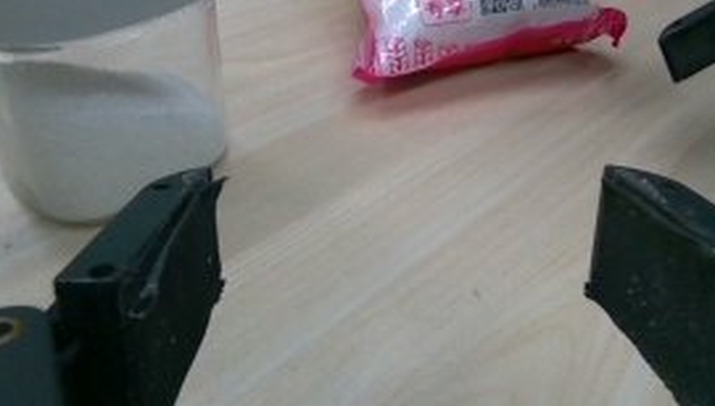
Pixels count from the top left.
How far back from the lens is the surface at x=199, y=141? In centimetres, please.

19.9 centimetres.

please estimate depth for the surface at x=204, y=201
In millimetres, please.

91 millimetres.

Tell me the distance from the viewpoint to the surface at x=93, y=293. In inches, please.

2.6 inches.

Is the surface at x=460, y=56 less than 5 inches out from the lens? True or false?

False.

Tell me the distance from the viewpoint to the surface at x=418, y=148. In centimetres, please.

23.4 centimetres.

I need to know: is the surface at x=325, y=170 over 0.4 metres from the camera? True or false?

False.

